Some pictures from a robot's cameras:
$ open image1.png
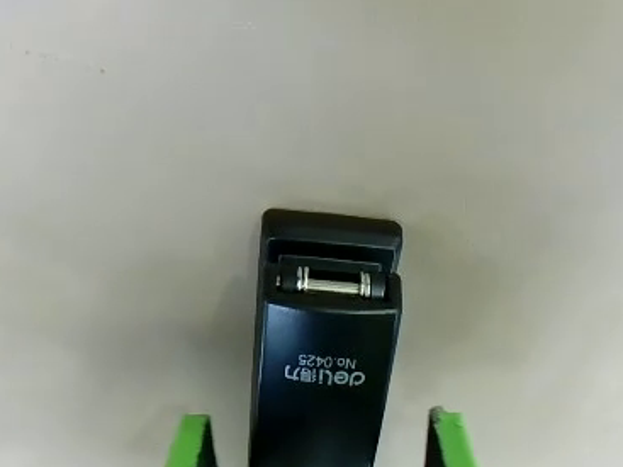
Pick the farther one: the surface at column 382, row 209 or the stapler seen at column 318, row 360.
surface at column 382, row 209
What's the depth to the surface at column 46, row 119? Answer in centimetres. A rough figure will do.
14
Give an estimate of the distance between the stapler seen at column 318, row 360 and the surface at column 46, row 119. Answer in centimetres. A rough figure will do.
8
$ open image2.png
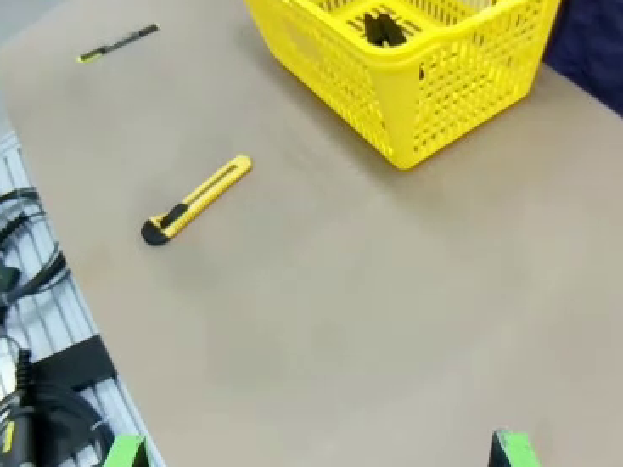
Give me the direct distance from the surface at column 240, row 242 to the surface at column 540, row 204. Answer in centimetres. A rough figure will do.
31
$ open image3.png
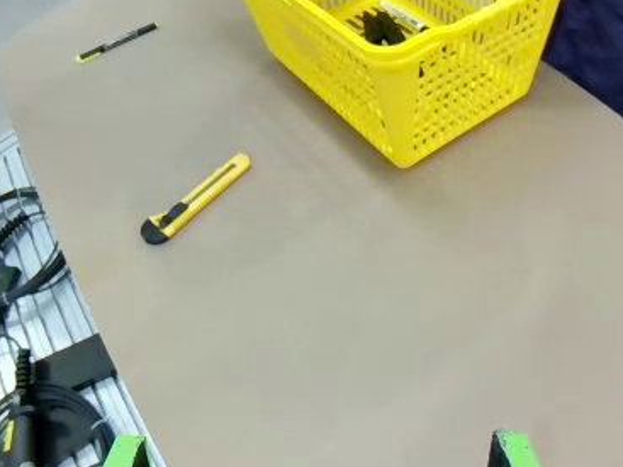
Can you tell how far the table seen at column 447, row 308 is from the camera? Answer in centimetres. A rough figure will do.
54
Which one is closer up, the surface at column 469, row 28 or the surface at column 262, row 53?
surface at column 469, row 28
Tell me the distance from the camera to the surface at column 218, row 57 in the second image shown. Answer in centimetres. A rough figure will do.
84
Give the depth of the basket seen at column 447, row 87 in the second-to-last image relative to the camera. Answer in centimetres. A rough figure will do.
54
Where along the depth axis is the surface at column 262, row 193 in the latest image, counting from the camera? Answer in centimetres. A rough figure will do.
68
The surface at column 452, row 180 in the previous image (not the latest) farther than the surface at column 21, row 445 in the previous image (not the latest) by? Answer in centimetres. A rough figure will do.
9
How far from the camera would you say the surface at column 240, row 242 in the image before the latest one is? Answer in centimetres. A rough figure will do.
65
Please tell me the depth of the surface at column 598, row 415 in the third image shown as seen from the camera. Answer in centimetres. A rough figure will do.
45
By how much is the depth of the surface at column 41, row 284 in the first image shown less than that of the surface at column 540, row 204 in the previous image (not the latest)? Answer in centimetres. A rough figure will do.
41
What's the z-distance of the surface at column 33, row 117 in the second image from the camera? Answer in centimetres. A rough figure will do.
88
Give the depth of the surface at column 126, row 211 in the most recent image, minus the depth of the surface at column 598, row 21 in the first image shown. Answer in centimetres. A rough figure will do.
61
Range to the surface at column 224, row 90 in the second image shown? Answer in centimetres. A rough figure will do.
80
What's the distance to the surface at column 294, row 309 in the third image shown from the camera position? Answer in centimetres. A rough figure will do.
59
